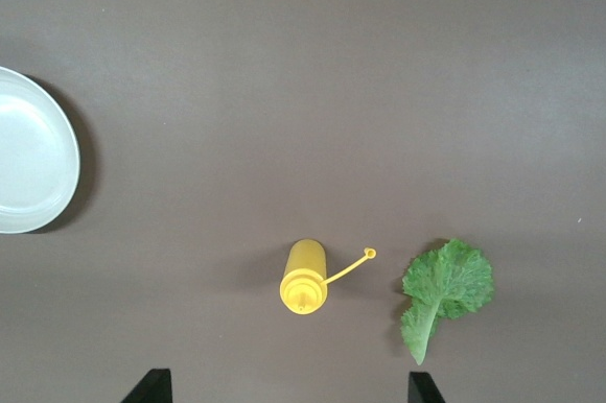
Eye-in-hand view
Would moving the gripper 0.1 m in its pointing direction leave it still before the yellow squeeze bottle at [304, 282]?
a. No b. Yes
b
